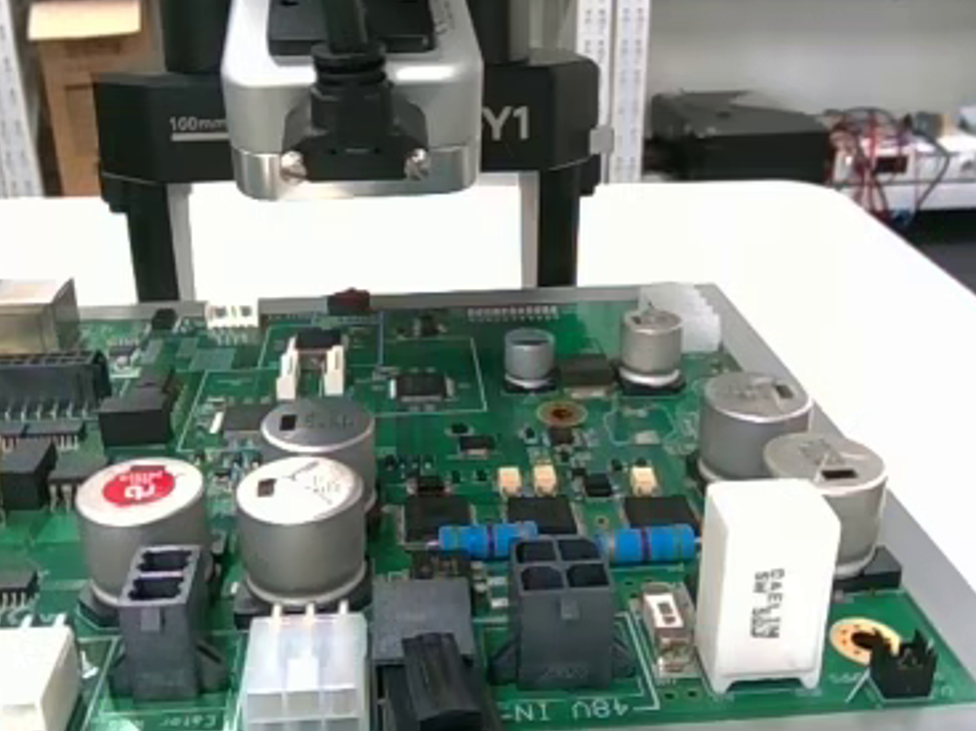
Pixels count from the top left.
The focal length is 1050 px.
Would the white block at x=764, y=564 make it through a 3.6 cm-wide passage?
yep
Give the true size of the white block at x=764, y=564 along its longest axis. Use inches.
around 1.0 in
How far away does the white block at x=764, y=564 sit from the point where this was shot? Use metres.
The white block at x=764, y=564 sits about 0.131 m away.
